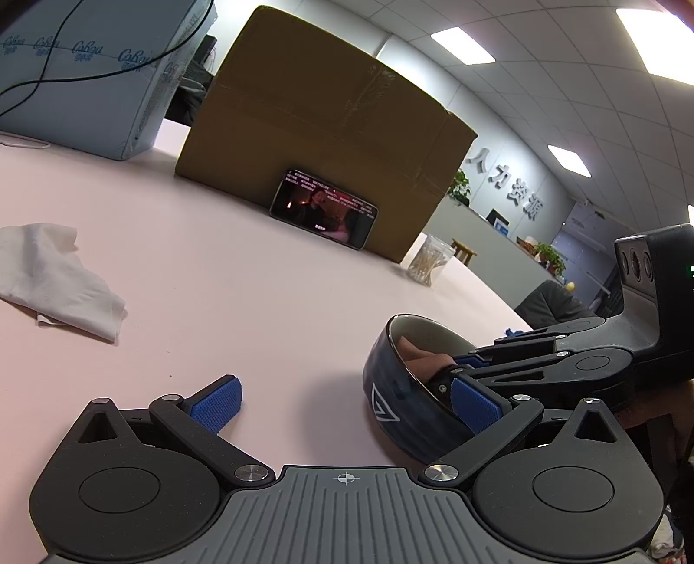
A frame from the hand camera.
- i need the depth for the spot at pixel [369, 172]
Measure in m. Leave out the unit.
= 0.48
- which one closer to camera, the spot at pixel [511, 252] or the spot at pixel [566, 303]?
= spot at pixel [566, 303]
- I wonder if the spot at pixel [522, 100] is further away from the camera than the spot at pixel [444, 537].
= Yes
- The spot at pixel [200, 88] — depth? Measure in m. Leave out the unit.
= 1.22
- How far is the spot at pixel [522, 166] from where the picture was taken? Measure in m. Leave out the unit.
= 4.60
- How far would I have to move to get from the spot at pixel [522, 100] to the spot at pixel [566, 303] in a straight line? Measure in m. Leave out the unit.
= 2.91
